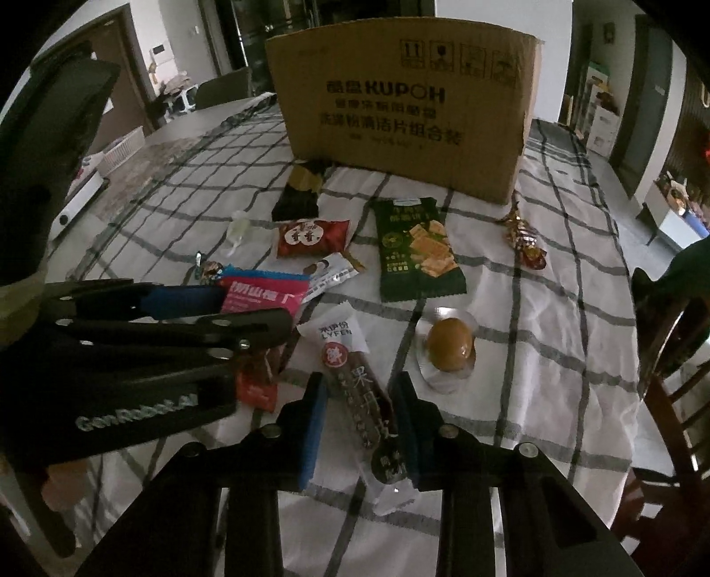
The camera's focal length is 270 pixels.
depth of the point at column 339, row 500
about 10 centimeters
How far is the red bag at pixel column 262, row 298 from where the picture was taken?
about 14 centimeters
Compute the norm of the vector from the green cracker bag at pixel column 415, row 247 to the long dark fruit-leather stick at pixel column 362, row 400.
about 10 centimeters
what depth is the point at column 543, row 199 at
about 21 centimeters
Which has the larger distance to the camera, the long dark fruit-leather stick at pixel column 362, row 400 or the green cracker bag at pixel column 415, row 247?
the green cracker bag
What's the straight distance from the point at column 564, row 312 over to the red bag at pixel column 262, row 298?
about 18 centimeters
